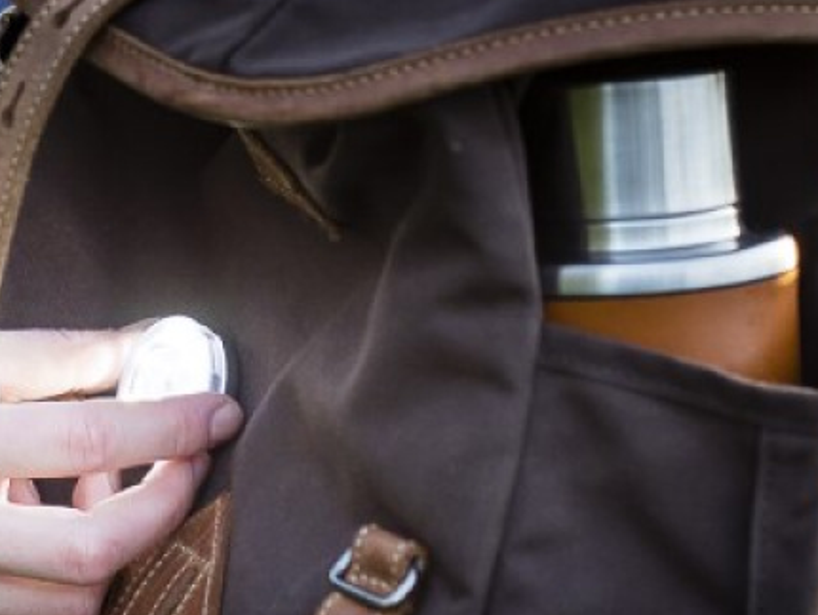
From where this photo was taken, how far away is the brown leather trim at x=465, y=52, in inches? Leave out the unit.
38.9
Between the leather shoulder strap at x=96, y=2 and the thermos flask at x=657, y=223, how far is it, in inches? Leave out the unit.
6.8
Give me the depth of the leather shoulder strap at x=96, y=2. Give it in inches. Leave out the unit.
41.1
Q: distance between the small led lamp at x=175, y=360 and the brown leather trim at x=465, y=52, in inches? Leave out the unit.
6.8
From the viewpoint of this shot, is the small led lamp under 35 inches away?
No.
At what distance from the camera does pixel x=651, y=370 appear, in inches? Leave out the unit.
39.6
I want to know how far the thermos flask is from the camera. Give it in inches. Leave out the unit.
40.1
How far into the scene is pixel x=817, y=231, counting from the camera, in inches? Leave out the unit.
41.7
